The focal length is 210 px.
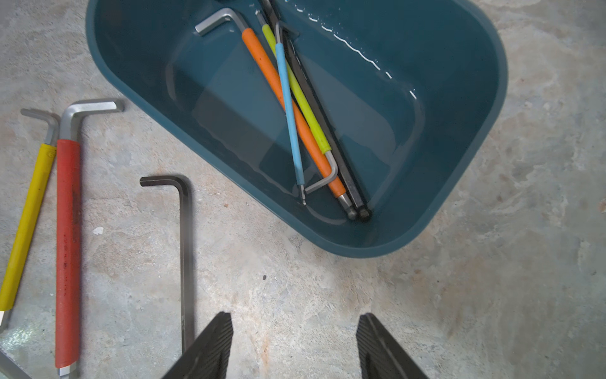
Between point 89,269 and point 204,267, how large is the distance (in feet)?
0.35

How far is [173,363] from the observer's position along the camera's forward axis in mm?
186

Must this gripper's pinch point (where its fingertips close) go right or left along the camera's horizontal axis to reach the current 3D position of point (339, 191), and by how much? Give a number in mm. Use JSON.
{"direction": "right", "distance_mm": 37}

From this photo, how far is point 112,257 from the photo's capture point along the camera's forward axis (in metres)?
0.19

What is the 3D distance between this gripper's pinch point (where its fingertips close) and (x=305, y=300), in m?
0.10

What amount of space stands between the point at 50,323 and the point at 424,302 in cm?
33.5

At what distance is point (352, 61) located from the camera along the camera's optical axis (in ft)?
0.63

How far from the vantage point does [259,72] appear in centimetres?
19.7

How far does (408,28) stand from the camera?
0.16 m

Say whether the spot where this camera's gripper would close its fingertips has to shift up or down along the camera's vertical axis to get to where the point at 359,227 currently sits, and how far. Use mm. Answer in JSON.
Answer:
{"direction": "up", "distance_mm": 29}

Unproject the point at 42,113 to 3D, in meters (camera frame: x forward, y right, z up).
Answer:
(0.200, -0.237, 0.076)

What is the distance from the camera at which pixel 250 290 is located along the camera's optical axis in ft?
0.62

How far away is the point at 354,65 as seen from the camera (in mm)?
192

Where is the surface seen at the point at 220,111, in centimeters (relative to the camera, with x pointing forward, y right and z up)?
(19.5, -6.9, 7.5)

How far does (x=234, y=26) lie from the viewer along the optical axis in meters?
0.20

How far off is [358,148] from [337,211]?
56 millimetres

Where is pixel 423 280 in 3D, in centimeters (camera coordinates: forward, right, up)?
(18.5, 11.2, -6.6)

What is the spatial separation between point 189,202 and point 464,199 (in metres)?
0.25

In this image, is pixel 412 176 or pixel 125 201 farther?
pixel 125 201

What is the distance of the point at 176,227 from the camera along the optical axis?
7.63 inches

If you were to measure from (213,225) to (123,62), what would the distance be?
0.13 m

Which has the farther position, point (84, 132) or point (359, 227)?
point (84, 132)

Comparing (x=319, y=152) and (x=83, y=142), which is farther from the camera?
(x=83, y=142)

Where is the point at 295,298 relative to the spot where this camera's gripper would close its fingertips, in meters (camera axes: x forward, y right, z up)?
(0.091, 0.000, -0.031)

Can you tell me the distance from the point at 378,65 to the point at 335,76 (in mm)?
38
